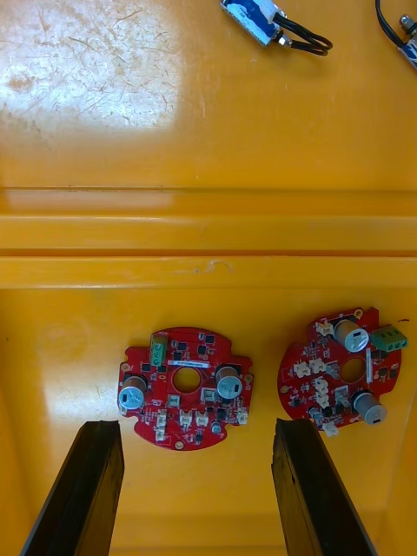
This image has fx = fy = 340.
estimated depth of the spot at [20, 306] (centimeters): 22.4
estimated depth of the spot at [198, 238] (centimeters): 14.6
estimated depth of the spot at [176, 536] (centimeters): 29.3
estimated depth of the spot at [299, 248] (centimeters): 14.7
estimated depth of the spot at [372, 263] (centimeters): 15.0
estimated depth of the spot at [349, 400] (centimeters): 23.9
